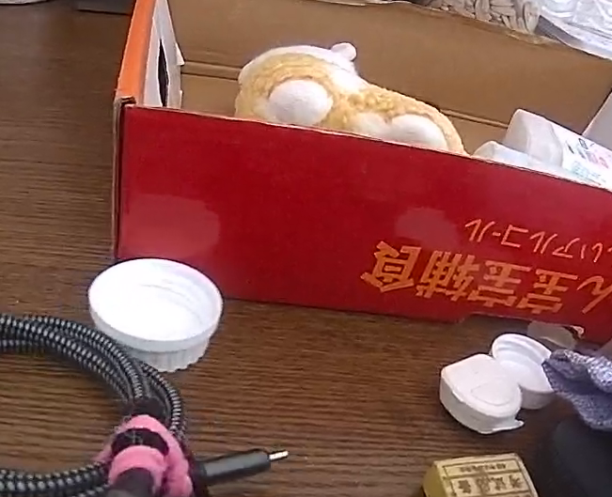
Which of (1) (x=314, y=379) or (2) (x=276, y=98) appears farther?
(2) (x=276, y=98)

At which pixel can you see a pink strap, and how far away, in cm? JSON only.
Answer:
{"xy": [144, 461], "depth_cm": 13.6}

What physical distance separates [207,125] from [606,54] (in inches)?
18.71

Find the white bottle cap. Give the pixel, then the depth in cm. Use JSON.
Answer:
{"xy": [155, 314], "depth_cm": 20.9}

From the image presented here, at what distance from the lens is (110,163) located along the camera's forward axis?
316mm

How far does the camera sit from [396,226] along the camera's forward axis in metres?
0.234

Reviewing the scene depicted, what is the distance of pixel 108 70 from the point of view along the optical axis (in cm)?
41.3

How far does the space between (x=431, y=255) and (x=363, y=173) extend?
1.67 inches

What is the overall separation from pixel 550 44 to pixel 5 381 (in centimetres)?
39.7

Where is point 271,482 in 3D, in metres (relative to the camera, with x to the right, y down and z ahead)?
(-0.008, 0.064, 0.186)

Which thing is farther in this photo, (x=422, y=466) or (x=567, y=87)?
(x=567, y=87)

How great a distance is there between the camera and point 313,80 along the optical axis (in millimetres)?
290

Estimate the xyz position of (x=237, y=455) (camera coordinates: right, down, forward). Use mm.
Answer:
(-17, 53, 174)

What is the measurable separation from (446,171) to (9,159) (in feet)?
0.648

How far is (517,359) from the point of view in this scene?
0.800 feet

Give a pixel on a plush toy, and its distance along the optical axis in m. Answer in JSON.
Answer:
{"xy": [342, 99], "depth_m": 0.295}

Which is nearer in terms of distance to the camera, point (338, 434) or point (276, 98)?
point (338, 434)

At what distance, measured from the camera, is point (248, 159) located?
21.3 cm

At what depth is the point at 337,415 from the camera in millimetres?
213

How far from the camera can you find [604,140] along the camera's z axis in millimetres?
460
